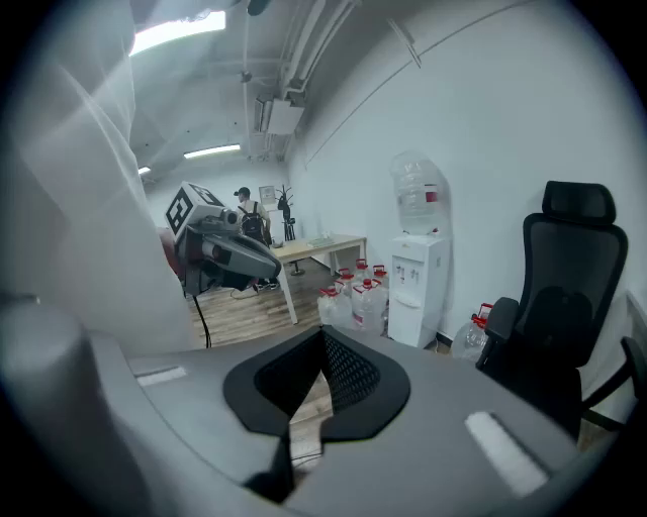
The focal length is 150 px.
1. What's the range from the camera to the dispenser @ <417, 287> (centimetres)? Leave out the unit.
84.5
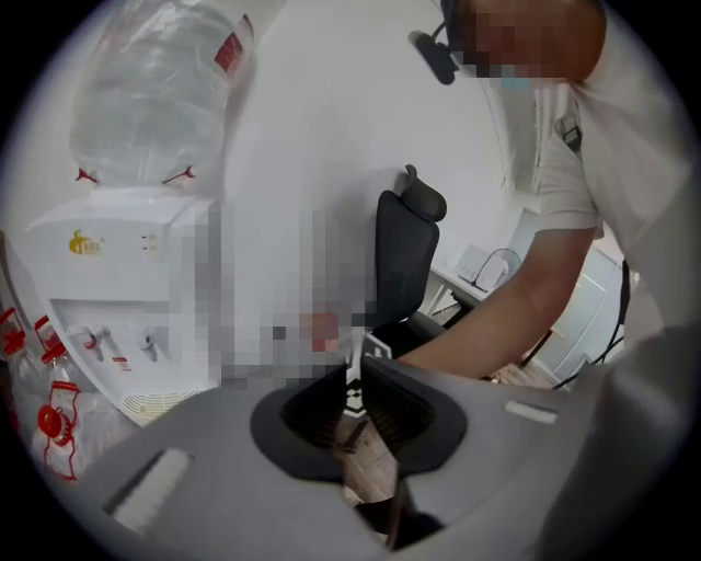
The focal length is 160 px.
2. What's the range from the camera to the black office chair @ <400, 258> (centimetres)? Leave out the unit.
64.4
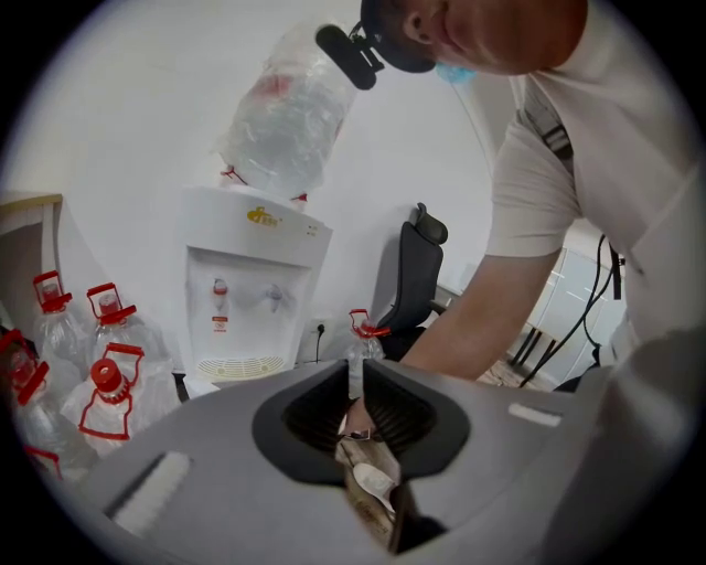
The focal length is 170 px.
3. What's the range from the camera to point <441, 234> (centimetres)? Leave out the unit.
97.3
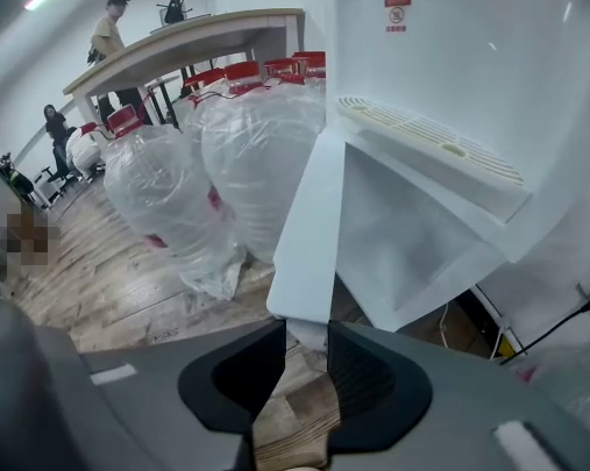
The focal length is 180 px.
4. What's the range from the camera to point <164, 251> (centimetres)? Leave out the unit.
42.2
